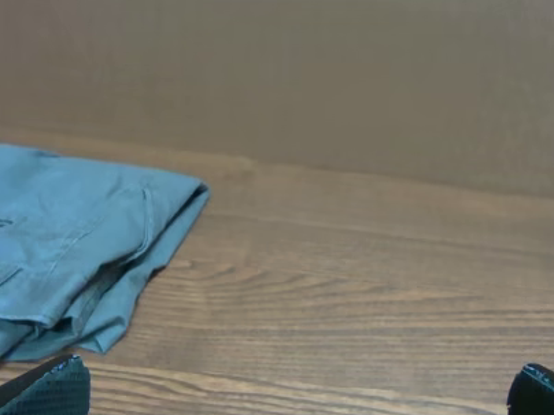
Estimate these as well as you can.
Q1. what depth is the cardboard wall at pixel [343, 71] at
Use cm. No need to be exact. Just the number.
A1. 55

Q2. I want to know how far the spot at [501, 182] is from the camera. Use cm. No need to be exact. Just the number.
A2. 61

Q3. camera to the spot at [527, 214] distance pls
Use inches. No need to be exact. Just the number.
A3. 22

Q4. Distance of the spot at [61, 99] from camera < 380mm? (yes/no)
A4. no

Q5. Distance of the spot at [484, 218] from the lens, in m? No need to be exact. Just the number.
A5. 0.53

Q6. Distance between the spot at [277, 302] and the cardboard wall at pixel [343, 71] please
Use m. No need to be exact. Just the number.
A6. 0.32

